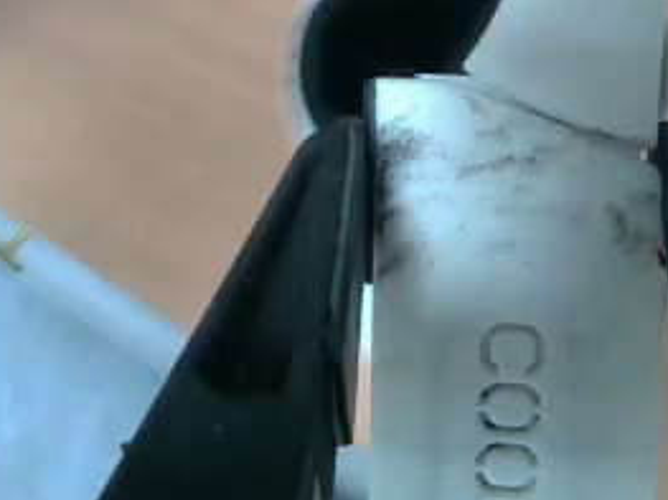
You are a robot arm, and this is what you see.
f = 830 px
Relative to the camera, the surface at (80, 430) sits at a depth of 50.3 inches.
Of the two, the surface at (1, 399) and the surface at (242, 181), the farther is the surface at (1, 399).
The z-distance from the camera to the surface at (171, 82) is 21.8 inches.
In this image, the depth of the surface at (181, 161) is roughly 20.5 inches.
From the viewpoint of this photo, the surface at (59, 158) is 21.1 inches away.
Measured from the camera, the surface at (85, 29) is 23.3 inches away.
The distance from the surface at (59, 158) to the surface at (80, 430) is 32.5 inches.
